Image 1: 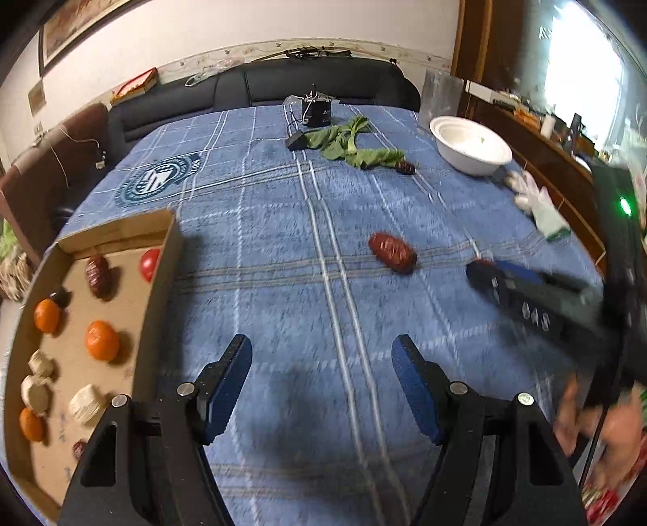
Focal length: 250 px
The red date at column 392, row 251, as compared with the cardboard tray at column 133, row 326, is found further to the right in the image.
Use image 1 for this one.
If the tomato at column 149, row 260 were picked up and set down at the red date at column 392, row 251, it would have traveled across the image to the right.
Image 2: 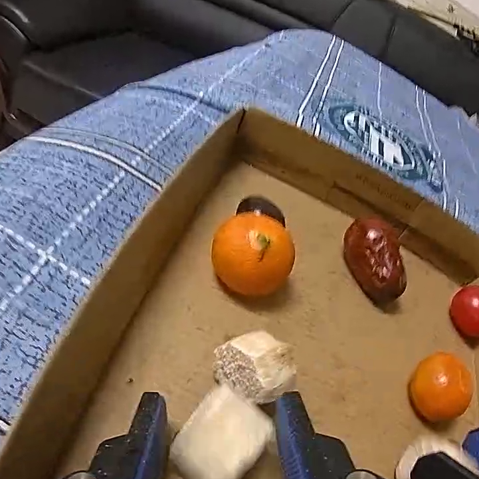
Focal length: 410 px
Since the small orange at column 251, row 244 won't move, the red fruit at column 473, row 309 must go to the left in the image to meet it.
